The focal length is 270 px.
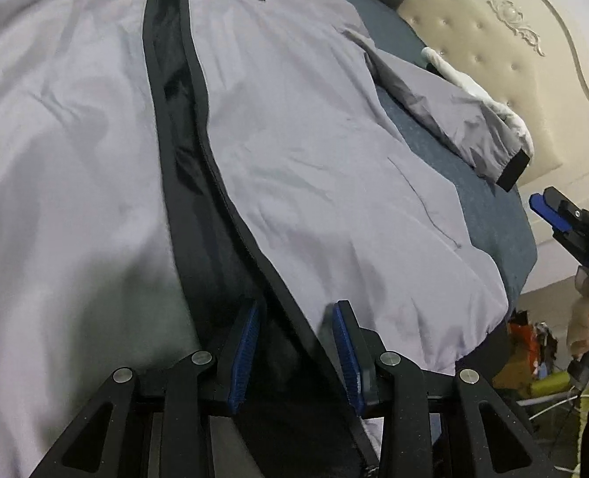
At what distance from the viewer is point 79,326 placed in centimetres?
7.2

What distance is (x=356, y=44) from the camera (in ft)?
0.886

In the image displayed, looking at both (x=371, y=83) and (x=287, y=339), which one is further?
(x=371, y=83)

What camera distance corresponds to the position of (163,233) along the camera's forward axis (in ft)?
0.340

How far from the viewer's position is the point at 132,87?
0.112m

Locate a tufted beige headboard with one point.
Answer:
(491, 45)

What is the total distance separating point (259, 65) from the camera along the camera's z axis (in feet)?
0.555

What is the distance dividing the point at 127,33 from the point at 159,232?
153mm

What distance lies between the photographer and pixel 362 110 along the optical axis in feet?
0.769

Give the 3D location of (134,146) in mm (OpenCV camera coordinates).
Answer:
(-75, -42, 103)

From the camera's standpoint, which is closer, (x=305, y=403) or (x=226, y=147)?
(x=305, y=403)

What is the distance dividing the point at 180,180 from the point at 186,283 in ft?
0.160

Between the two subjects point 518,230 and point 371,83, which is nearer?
point 371,83

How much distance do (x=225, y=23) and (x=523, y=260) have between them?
2.179 ft

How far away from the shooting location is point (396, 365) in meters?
0.073

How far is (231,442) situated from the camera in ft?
0.285

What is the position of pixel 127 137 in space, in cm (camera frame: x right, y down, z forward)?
(-7.9, -4.7, 10.2)

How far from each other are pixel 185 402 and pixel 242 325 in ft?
0.130
